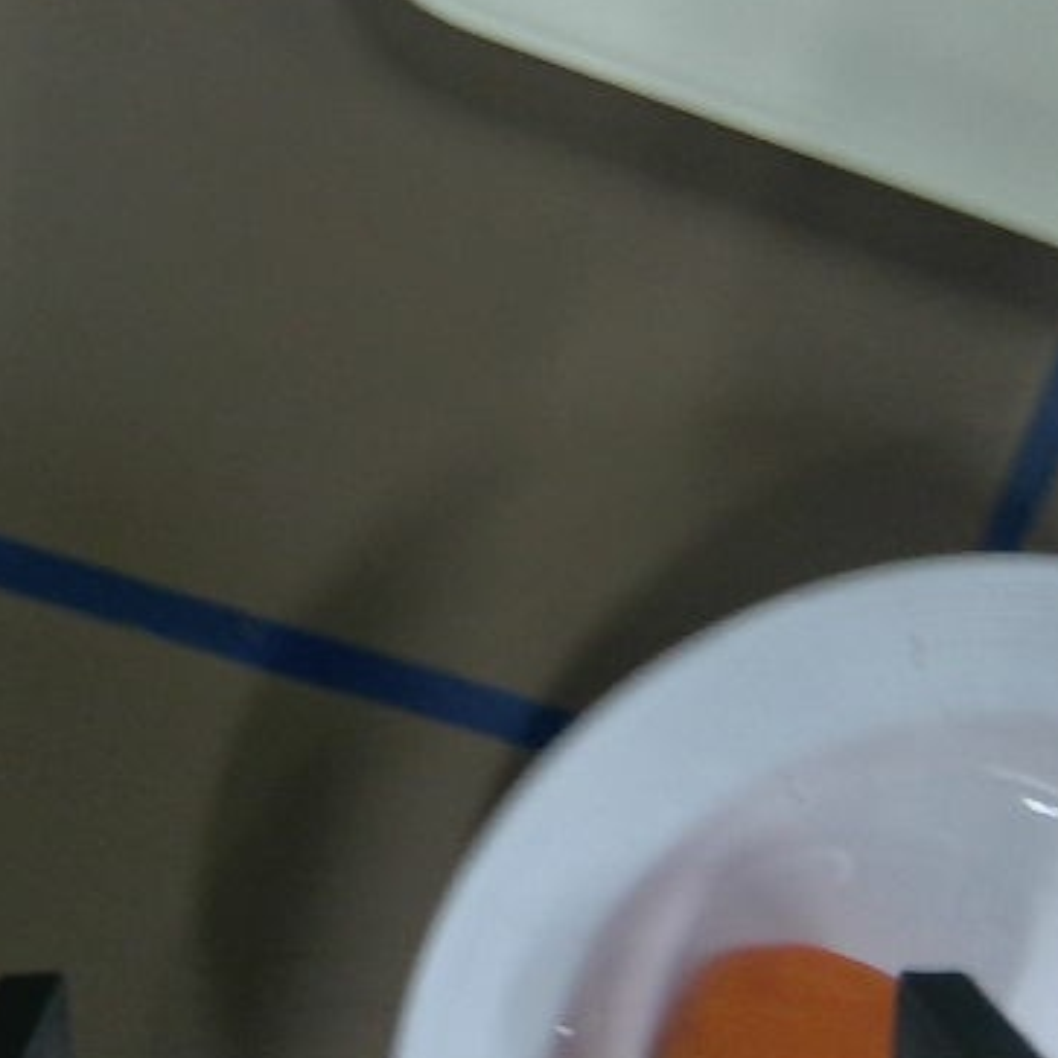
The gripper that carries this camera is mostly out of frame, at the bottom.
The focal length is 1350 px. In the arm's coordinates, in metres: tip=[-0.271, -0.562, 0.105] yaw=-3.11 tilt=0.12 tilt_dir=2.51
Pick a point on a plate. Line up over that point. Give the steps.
Plate: at (1001, 767)
Where the gripper would land: (379, 719)
Gap right in the image ≈ 0.119 m
Gap up in the image ≈ -0.011 m
Image right, in the arm's axes = (cos(yaw), sin(yaw)) = (cos(-3.11), sin(-3.11)) = (-1.000, -0.032)
Image up, in the arm's axes = (-sin(yaw), cos(yaw)) = (0.032, -1.000)
Move = gap right × image right + gap up × image up = 0.119 × (-1.000, -0.032) + (-0.011) × (0.032, -1.000) = (-0.119, 0.007) m
Target = tip + move = (-0.271, -0.562) + (-0.119, 0.007) = (-0.390, -0.555) m
Distance to move = √((-0.119)² + 0.007²) = 0.119 m
Already lined up (within 0.02 m)? 0.119 ≥ 0.02, so no
